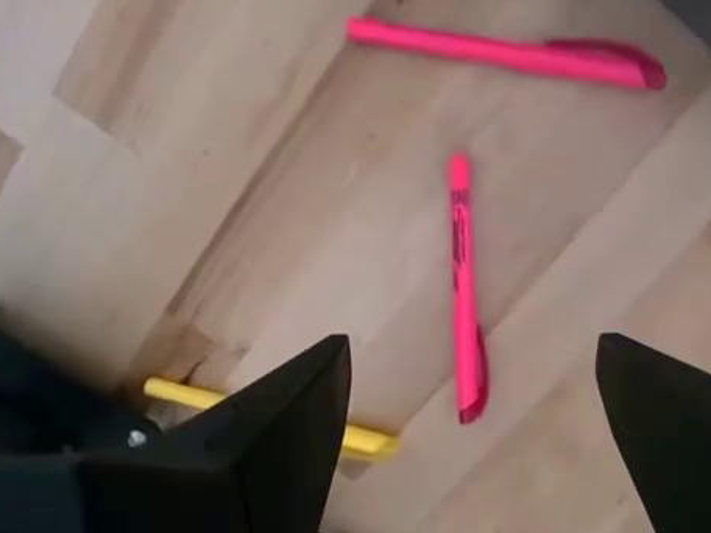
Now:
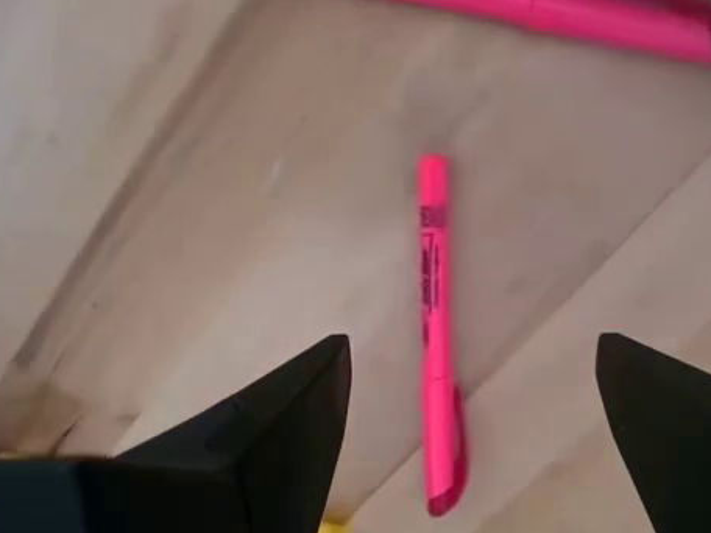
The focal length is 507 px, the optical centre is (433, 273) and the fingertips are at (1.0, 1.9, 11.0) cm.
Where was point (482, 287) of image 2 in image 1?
[495, 249]
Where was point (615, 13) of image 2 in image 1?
[577, 59]
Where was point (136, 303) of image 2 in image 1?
[253, 265]
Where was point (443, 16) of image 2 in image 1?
[464, 63]
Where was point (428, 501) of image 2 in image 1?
[458, 413]
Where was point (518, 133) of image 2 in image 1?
[517, 139]
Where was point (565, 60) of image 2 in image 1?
[546, 89]
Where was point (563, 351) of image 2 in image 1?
[556, 297]
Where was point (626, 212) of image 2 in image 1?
[595, 192]
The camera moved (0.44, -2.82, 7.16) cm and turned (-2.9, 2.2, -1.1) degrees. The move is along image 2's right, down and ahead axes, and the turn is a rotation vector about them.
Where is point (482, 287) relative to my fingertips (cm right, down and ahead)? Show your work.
Match in image 1: (495, 249)
Lens distortion: small
Without the rotation = (495, 249) rotated by (2.9, -2.2, 1.1) degrees = (476, 224)
Shift in y = 224 − 287 = -63 px
Pixels from centre = 224 − 273 = -49 px
Depth = (focal length × move down − pixels from centre × move ahead) / shift = (507 × (-2.82) − (-49) × 7.16) / (-63) = (-1429.74 − (-350.84)) / (-63) = -1078.9 / (-63) = 17.1 cm
Right of the camera = (x − centre x) × depth / focal length = (482 − 433) × 17.1 / 507 = 1.7 cm
Down from the camera = (y − centre y) × depth / focal length = (287 − 273) × 17.1 / 507 = 0.5 cm
From the fingertips = (right, down, depth) − fingertips = (1.7, 0.5, 17.1) − (1.0, 1.9, 11.0) = (0.7, -1.4, 6.1) cm
Between the fingers? no
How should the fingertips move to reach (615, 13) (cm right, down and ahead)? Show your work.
Match in image 1: (577, 59)
Lens distortion: small
Without the rotation = (577, 59) rotated by (2.9, -2.2, 1.1) degrees = (564, 33)
Shift in x = 564 − 615 = -51 px
Pixels from centre = 564 − 433 = 131 px
Depth = (focal length × move right − pixels from centre × move ahead) / shift = (507 × 0.44 − 131 × 7.16) / (-51) = (223.08 − 937.96) / (-51) = -714.88 / (-51) = 14.0 cm
Right of the camera = (x − centre x) × depth / focal length = (615 − 433) × 14.0 / 507 = 5.0 cm
Down from the camera = (y − centre y) × depth / focal length = (13 − 273) × 14.0 / 507 = -7.2 cm
From the fingertips = (right, down, depth) − fingertips = (5.0, -7.2, 14.0) − (1.0, 1.9, 11.0) = (4.0, -9.1, 3.0) cm
Between the fingers? no
